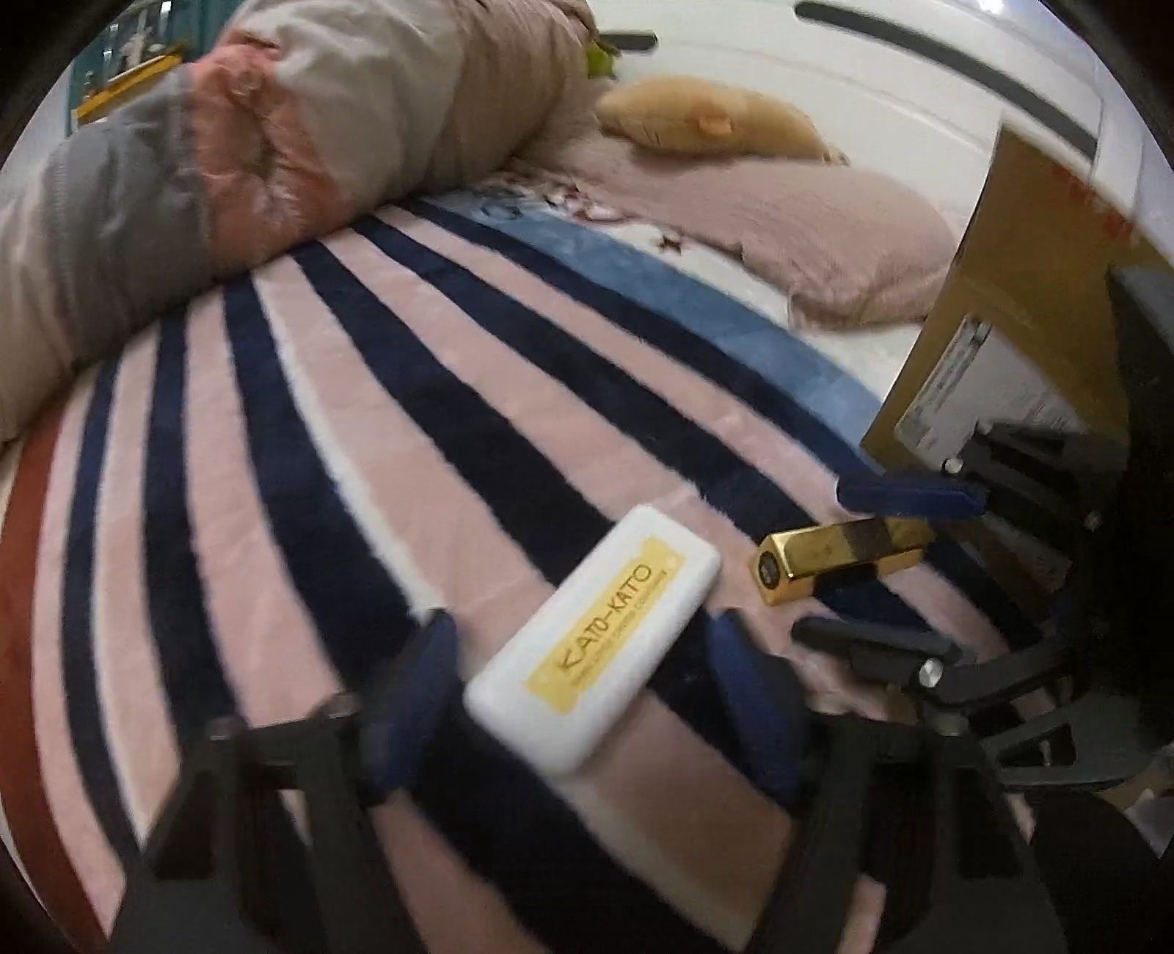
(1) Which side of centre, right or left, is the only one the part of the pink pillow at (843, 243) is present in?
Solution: right
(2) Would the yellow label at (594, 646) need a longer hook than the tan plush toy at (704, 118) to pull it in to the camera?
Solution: no
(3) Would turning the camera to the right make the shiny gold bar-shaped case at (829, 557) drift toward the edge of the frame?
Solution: no
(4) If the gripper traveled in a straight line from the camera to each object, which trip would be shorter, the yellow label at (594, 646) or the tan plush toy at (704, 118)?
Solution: the yellow label
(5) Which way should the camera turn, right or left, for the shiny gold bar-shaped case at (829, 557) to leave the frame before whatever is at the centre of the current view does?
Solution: left
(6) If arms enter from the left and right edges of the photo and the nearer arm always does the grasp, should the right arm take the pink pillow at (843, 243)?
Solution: yes
